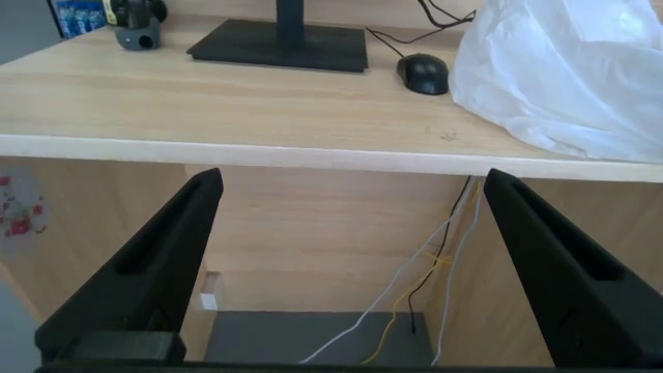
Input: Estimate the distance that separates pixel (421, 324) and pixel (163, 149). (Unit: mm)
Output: Straight line: 1088 mm.
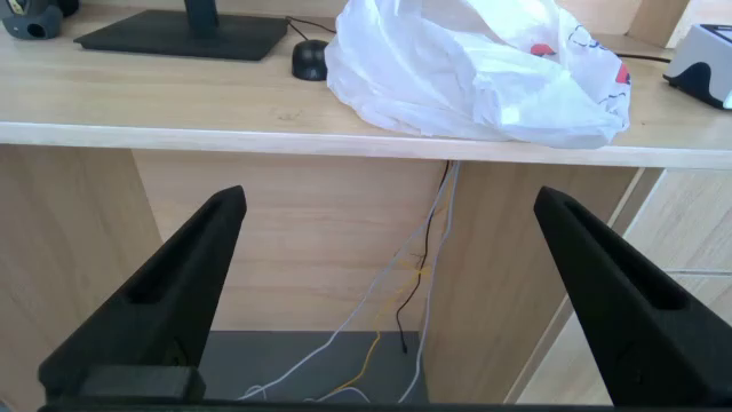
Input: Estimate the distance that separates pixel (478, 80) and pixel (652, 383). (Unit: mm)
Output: Straight line: 180 mm.
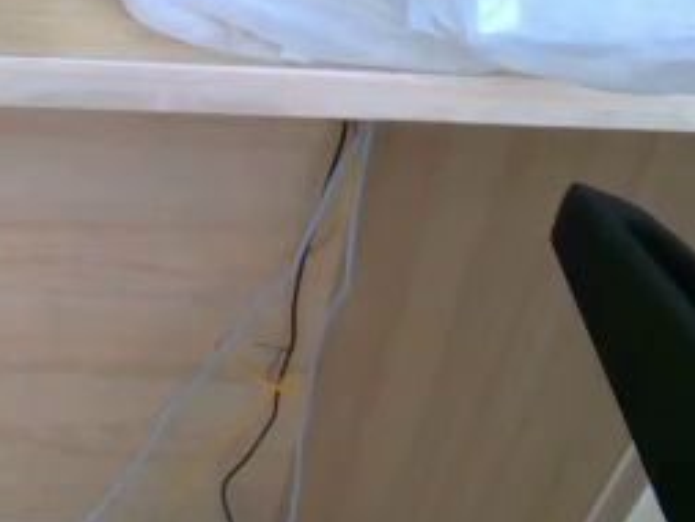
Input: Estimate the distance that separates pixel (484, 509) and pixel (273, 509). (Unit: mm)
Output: Straight line: 575 mm.
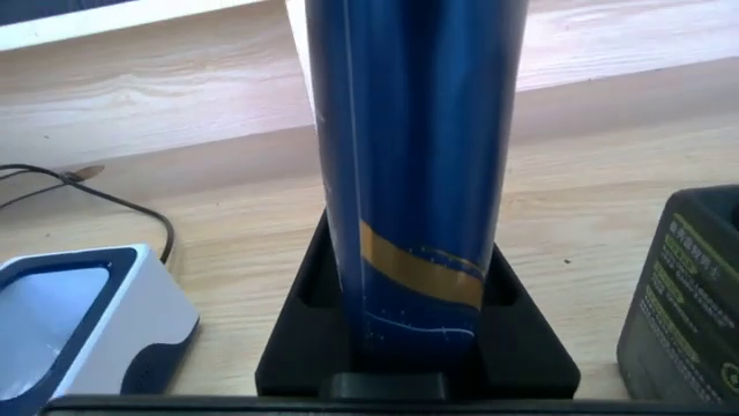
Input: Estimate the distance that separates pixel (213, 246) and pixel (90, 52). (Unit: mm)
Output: Straight line: 331 mm.
